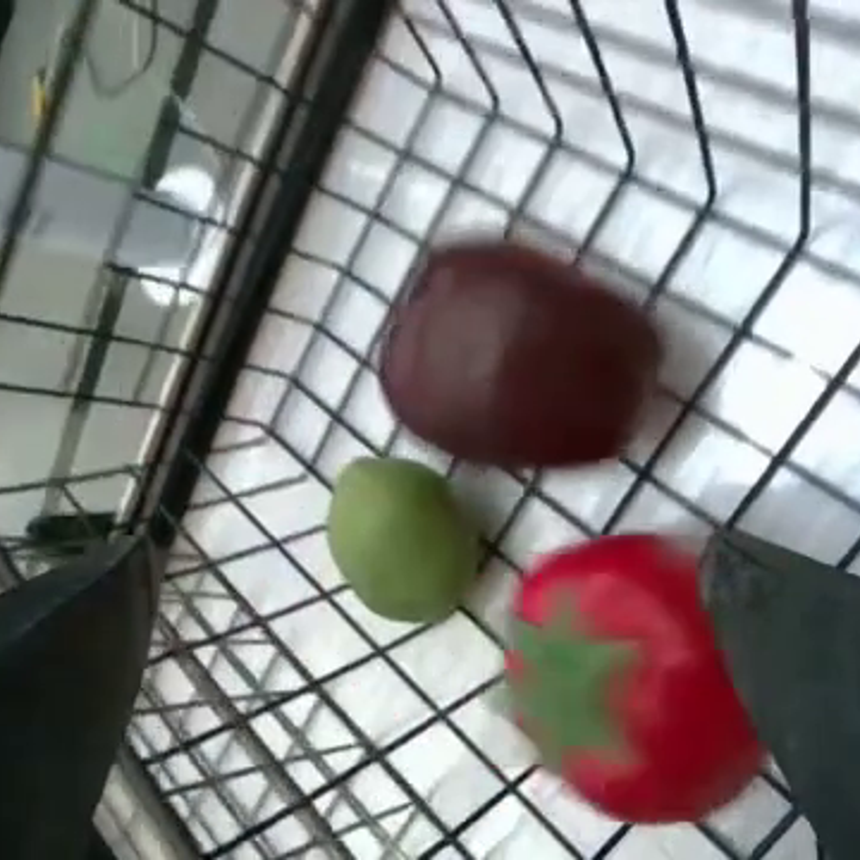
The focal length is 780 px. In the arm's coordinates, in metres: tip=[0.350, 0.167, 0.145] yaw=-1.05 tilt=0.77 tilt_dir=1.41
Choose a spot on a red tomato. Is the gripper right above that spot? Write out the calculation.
Red tomato: at (634, 682)
Where the gripper would land: (641, 550)
Offset right in the image ≈ 0.001 m
Offset up in the image ≈ -0.028 m
Image right, in the arm's axes = (cos(yaw), sin(yaw)) = (cos(-1.05), sin(-1.05)) = (0.498, -0.867)
Image up, in the arm's axes = (-sin(yaw), cos(yaw)) = (0.867, 0.498)
Move = offset right · image right + offset up · image up = 0.001 · (0.498, -0.867) + (-0.028) · (0.867, 0.498) = (-0.024, -0.015) m
Target = tip + move = (0.350, 0.167) + (-0.024, -0.015) = (0.326, 0.152) m
Length of the move = √((-0.024)² + (-0.015)²) = 0.028 m
Lined up (within 0.02 m)? 0.028 ≥ 0.02, so no
